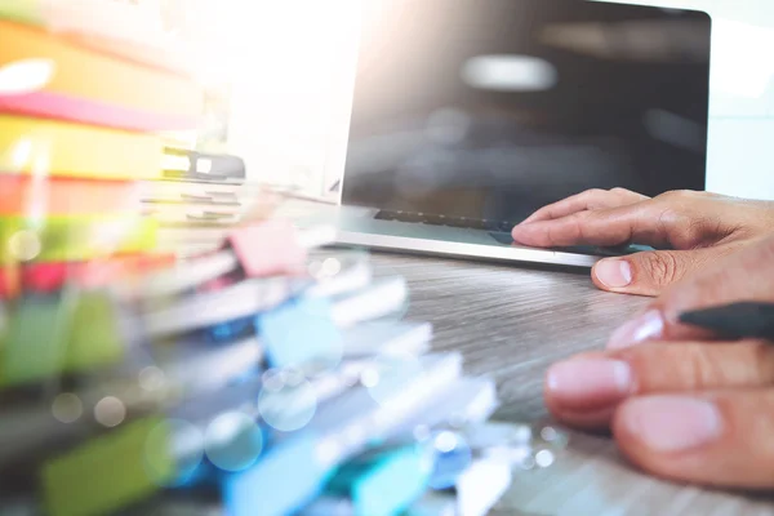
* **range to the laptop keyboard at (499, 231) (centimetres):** 54.8
